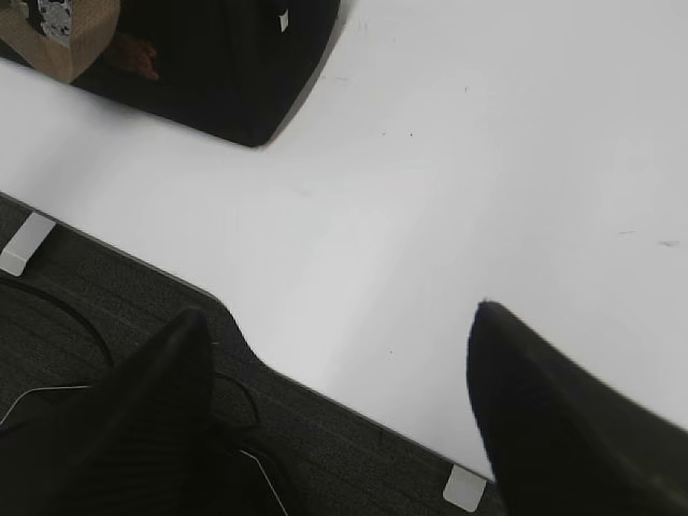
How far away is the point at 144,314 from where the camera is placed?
1.142 metres

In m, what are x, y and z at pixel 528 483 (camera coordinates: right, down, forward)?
(0.031, 0.042, 0.090)

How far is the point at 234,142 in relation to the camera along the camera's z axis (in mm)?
392

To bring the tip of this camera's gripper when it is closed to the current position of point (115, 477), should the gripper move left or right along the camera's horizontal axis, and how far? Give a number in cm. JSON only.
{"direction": "left", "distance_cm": 3.1}

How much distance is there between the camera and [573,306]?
1.078ft

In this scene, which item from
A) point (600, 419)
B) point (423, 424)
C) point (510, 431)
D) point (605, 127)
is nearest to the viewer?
point (600, 419)

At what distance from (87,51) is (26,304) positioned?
1.023 m

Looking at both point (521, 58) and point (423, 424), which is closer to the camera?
point (423, 424)

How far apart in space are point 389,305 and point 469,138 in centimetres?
14.2

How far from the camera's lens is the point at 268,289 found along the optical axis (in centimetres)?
34.6

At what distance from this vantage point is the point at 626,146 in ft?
1.236

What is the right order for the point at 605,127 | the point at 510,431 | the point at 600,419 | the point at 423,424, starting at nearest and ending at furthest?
the point at 600,419 < the point at 510,431 < the point at 423,424 < the point at 605,127

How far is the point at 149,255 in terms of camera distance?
1.187 ft

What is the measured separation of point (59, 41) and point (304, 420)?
2.790 feet

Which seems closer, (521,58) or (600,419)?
(600,419)

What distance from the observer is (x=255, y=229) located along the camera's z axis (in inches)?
14.39

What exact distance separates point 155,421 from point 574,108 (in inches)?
15.23

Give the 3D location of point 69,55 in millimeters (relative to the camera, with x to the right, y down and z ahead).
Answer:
(-181, -120, 348)

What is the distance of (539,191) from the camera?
36.5 centimetres

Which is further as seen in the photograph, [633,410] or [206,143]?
[206,143]

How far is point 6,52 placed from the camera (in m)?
0.425

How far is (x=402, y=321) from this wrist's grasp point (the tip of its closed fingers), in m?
0.215

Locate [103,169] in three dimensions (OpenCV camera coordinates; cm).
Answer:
(-18.0, -5.1, 39.4)

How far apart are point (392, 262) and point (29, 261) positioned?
1.143m

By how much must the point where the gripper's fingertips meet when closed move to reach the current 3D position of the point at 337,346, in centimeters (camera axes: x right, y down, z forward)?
(-0.5, 4.2, 20.6)

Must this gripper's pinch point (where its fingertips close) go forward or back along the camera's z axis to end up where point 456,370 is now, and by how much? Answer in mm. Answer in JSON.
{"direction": "forward", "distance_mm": 196}

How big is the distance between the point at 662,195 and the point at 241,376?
0.892m
